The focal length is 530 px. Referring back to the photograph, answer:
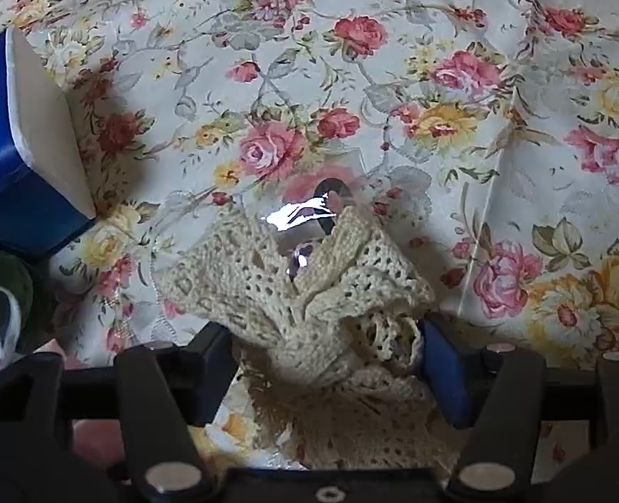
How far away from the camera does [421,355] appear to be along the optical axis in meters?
0.124

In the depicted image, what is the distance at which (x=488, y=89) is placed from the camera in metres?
0.194

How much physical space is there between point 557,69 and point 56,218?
0.690 feet

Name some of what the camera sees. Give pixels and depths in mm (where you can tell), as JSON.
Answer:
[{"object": "cream lace cloth", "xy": [312, 294]}, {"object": "flowered bedspread", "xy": [569, 21], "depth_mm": 211}]

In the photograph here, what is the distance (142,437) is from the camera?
68 mm

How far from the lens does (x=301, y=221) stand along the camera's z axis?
0.145 meters

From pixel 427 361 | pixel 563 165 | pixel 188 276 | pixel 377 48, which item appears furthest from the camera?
pixel 377 48

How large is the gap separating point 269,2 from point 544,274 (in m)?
0.182

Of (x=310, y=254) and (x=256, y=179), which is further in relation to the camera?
(x=256, y=179)

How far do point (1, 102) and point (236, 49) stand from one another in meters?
0.109

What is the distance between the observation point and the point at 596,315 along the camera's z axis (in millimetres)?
149

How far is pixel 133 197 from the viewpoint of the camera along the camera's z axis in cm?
20.8

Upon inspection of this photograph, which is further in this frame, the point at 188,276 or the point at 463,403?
the point at 188,276

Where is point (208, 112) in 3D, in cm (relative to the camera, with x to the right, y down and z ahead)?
(-4.3, -5.8, 21.8)

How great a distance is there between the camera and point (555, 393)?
83 mm

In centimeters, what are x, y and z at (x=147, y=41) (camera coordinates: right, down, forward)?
(-8.4, -10.5, 25.0)

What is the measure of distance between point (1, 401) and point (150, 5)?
0.823 feet

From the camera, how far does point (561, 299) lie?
154 millimetres
